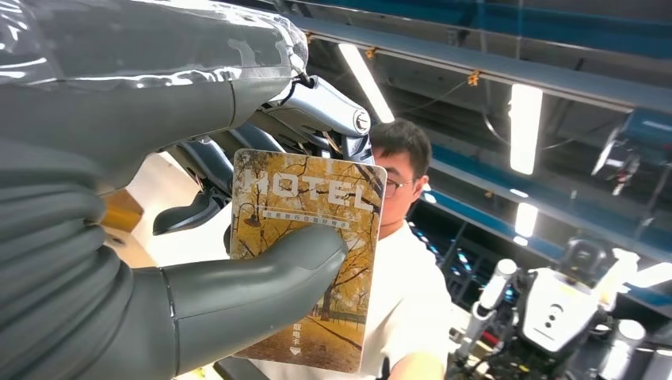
From the camera, how far is the spot at <597, 321>?
Maybe 1.62 metres.
Compute the depth of the spot at <604, 321> in camera coordinates.
Somewhere near 1.63 metres.
Let me know the depth of the spot at <516, 275>.
Its depth is about 1.86 metres.
need distance the spot at <604, 321> to the spot at <516, 275>
That's roughly 0.42 metres.
